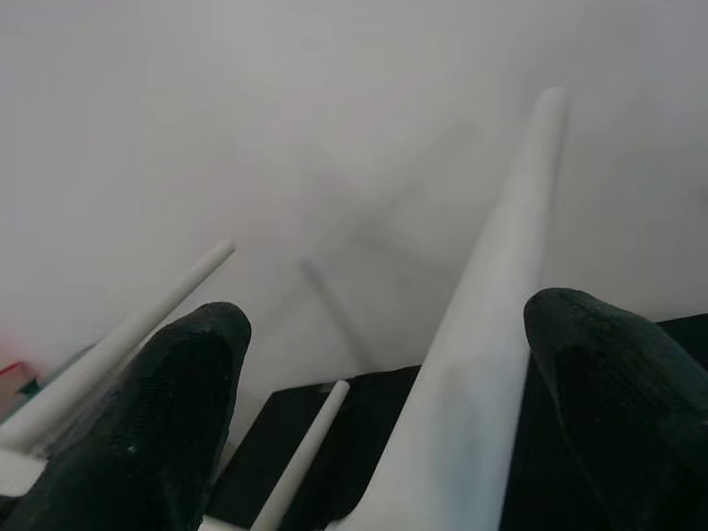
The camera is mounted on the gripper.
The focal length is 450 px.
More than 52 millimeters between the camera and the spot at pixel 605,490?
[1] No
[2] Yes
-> [2] Yes
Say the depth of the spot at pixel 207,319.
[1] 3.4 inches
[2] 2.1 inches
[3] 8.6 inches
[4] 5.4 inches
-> [1] 3.4 inches
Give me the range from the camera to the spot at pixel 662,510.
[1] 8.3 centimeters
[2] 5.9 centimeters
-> [2] 5.9 centimeters
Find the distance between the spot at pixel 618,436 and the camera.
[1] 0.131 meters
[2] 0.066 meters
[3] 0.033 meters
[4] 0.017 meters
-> [2] 0.066 meters
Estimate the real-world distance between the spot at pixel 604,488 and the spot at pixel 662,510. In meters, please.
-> 0.012 meters
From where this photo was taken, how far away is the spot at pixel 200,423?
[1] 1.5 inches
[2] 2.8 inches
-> [2] 2.8 inches
